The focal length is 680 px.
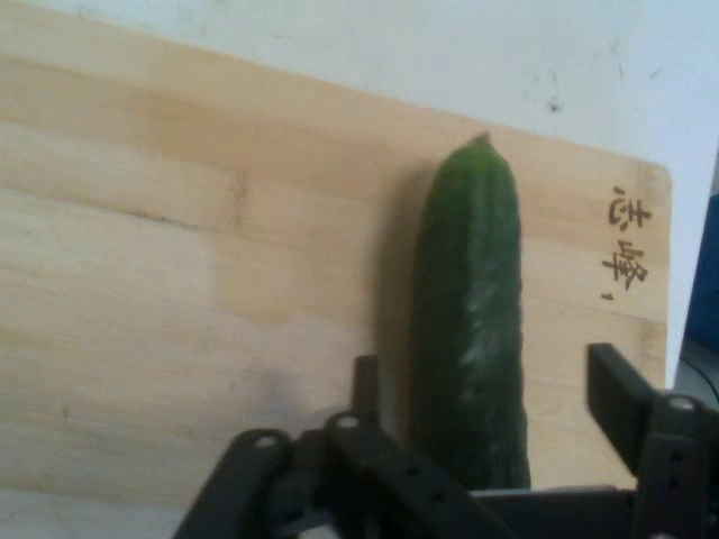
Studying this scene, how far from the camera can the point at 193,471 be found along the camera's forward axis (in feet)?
0.749

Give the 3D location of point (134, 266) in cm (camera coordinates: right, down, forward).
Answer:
(-7.7, -0.1, 23.3)

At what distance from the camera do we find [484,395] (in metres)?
0.204

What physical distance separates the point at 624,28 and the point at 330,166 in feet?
0.517

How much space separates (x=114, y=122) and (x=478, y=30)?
15.4cm

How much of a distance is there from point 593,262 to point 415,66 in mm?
107

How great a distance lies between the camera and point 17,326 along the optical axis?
0.732ft

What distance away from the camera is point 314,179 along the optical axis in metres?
0.254

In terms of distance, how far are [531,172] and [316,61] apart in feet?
0.318

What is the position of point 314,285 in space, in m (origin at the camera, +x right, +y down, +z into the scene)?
(-0.017, 0.006, 0.247)

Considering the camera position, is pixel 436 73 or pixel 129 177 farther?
pixel 436 73

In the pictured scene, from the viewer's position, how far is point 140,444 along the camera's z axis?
8.90 inches

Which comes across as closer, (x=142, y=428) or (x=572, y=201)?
(x=142, y=428)

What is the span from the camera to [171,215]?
0.239 meters

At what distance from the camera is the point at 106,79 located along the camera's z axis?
243mm

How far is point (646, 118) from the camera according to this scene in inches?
11.96

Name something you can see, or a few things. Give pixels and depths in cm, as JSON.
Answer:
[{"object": "cucumber", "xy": [472, 316], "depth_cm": 21.2}, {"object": "board", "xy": [170, 282], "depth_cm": 23.5}]

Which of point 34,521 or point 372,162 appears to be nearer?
point 34,521
